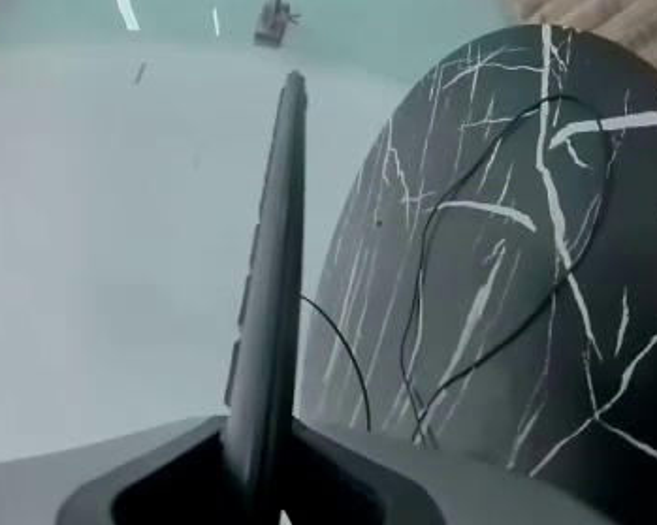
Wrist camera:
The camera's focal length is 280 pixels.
From where the picture was taken, the spot at pixel <209, 189> is about 75.4 cm away.
Measured from the camera, the spot at pixel <196, 347> is 72.6 cm away.
From where the picture was taken, the spot at pixel <25, 149> is about 57.8 cm away.
Measured point to point, the spot at pixel <49, 264> and the spot at pixel <27, 414> are 56.2 cm apart.
A straight line from the spot at pixel <102, 320> to the spot at pixel <209, 189> would be 51.3 cm long.
Measured from the camera, the spot at pixel <209, 328> is 73.9 cm away.
